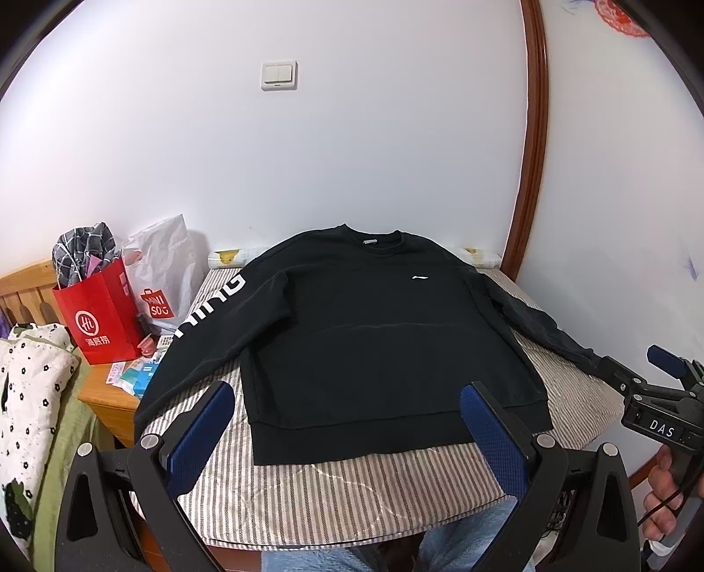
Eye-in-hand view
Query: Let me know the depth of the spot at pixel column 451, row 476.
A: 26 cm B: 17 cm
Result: A
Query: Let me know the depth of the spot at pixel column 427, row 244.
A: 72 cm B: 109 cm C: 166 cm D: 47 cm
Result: A
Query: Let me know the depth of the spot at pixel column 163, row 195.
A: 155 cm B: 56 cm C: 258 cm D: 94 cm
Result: B
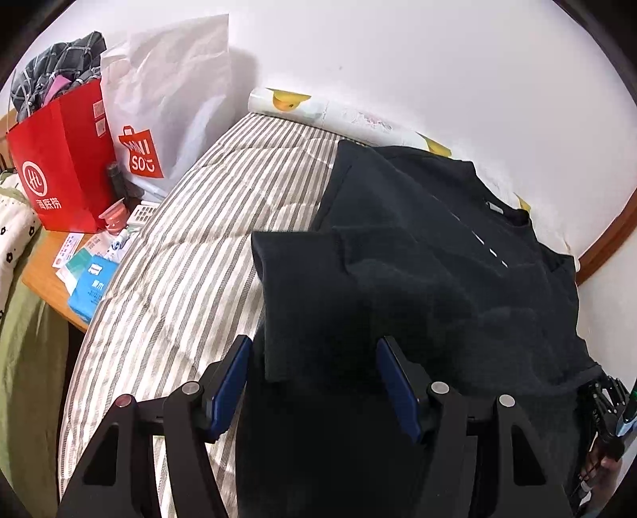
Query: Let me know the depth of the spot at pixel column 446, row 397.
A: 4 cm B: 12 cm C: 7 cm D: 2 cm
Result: C
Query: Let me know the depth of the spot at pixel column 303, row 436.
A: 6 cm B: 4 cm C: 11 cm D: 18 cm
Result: C
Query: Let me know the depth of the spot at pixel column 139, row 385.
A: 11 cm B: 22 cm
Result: A
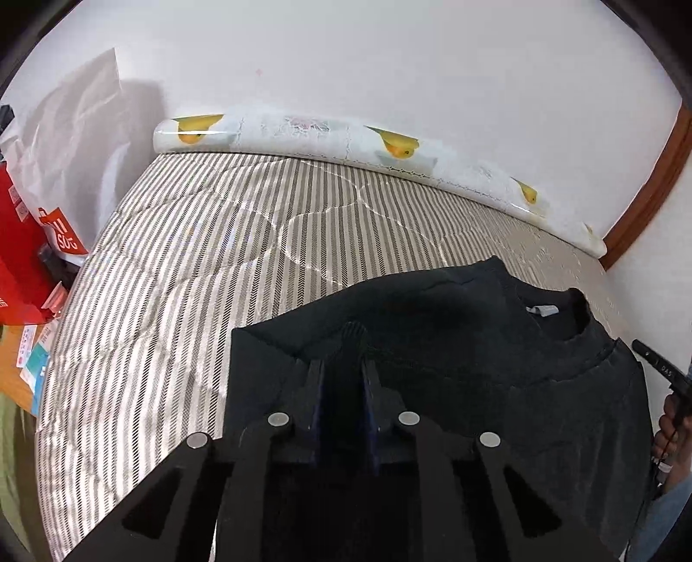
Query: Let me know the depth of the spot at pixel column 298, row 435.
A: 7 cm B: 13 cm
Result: A
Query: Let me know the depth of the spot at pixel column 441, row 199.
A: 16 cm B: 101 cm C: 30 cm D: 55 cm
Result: C
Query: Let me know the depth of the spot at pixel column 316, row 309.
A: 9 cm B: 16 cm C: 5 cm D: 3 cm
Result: B
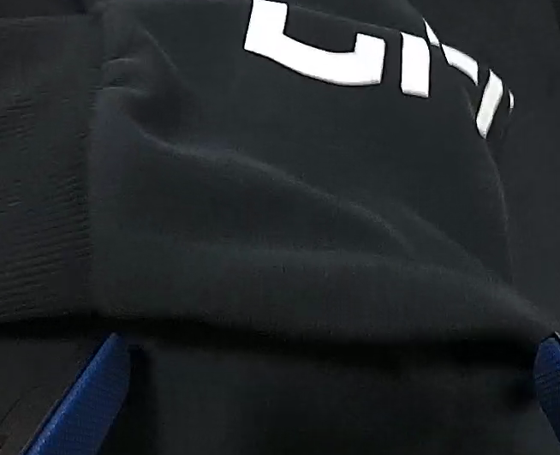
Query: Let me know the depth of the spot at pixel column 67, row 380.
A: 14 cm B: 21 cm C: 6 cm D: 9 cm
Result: D
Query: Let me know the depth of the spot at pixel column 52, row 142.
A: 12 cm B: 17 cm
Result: A
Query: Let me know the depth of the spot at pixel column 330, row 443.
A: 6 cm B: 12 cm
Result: B
